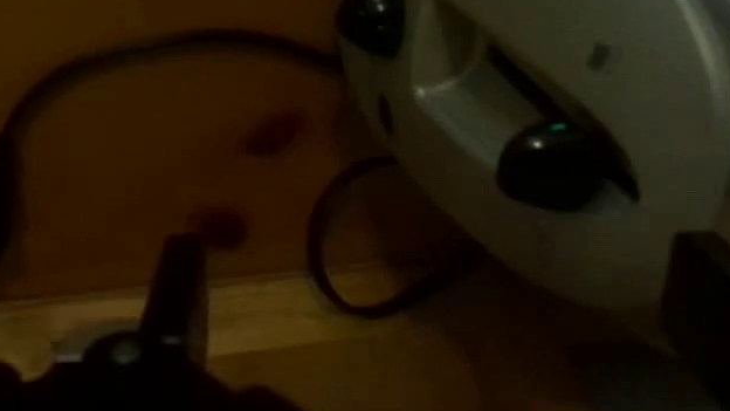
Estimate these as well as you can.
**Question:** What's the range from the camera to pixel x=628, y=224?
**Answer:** 19.7 cm

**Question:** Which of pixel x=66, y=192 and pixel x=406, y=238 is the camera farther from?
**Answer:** pixel x=406, y=238

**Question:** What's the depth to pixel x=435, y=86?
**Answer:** 24.6 cm

